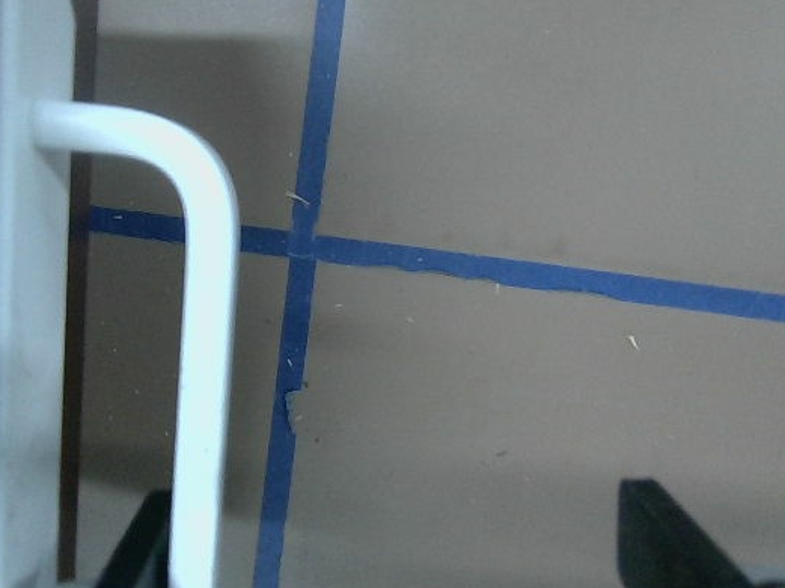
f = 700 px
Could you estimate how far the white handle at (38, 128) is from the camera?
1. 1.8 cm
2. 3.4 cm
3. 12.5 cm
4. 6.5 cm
3
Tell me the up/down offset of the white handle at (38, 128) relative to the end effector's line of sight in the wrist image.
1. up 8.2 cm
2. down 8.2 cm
1
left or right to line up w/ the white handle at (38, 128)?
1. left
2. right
1
